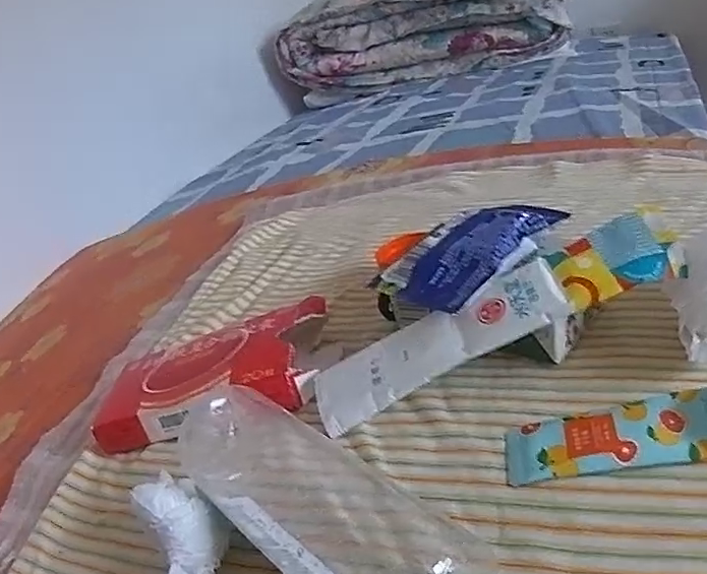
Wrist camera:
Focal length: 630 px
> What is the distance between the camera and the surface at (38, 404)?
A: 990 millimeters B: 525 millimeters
B: 525 millimeters
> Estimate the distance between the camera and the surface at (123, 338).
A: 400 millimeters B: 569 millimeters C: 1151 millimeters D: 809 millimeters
B: 569 millimeters
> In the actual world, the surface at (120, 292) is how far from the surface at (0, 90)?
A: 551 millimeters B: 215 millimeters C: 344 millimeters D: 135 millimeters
A: 551 millimeters
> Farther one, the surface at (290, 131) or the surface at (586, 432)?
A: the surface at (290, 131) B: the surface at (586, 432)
A: the surface at (290, 131)
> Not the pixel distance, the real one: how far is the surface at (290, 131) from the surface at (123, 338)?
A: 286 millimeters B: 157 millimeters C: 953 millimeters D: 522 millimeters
C: 953 millimeters
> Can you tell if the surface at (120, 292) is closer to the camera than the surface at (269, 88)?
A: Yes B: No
A: Yes
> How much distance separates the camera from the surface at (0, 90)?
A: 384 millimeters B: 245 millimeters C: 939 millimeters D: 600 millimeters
C: 939 millimeters
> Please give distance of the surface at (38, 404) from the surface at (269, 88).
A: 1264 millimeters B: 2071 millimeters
A: 1264 millimeters
